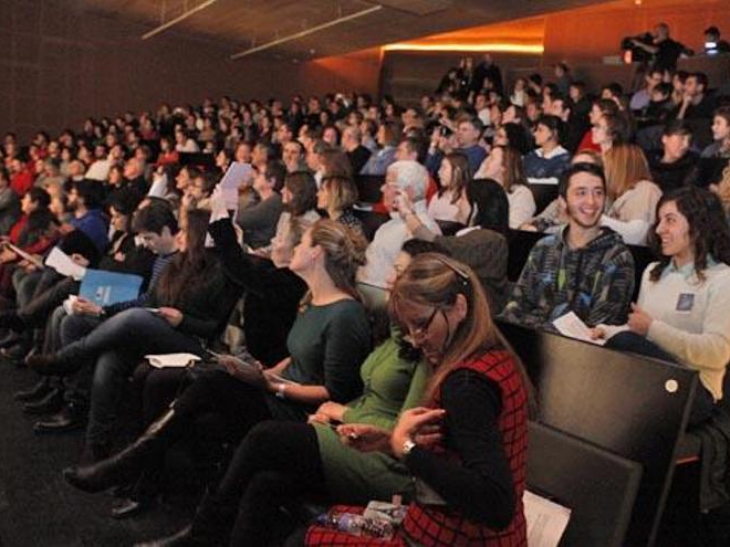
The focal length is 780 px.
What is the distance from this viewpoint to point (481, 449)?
1277mm

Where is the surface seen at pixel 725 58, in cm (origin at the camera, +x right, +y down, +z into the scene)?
(359, -215, 774)

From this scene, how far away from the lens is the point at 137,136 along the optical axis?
1026 cm

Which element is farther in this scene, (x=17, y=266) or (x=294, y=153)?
(x=294, y=153)

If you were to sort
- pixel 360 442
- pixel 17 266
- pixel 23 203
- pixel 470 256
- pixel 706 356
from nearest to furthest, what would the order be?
pixel 360 442 < pixel 706 356 < pixel 470 256 < pixel 17 266 < pixel 23 203

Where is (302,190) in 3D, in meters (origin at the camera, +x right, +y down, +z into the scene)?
(-0.27, -0.36, 3.40)

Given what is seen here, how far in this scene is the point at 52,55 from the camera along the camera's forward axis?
1251 cm

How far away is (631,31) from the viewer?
11.4 meters

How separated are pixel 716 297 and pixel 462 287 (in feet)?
3.05

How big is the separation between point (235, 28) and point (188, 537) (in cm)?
1079

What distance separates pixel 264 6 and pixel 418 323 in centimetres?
938

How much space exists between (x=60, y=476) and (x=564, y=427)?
5.86 feet

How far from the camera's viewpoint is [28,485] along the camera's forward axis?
2588 millimetres

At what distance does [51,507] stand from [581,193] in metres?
1.90

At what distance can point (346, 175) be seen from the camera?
3.47 metres

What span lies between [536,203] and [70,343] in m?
2.43

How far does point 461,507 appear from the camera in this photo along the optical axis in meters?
1.27

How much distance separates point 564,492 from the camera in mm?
1607

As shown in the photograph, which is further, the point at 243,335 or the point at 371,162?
the point at 371,162

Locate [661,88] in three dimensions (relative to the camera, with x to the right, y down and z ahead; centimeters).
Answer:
(255, -159, 669)

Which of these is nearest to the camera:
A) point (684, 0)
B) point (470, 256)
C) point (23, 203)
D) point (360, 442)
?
point (360, 442)

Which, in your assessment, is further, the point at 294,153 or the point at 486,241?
the point at 294,153

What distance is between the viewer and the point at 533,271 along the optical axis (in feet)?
8.25
